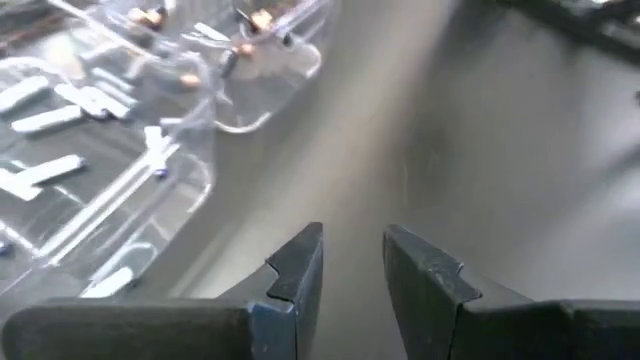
* **L/R of the white battery at (50, 119) w.r.t. gripper:** left
* **Up/down (gripper camera) from the tool axis to the white battery at (50, 119):** up
* **remaining gripper advance to the white battery at (50, 119):** 16 centimeters
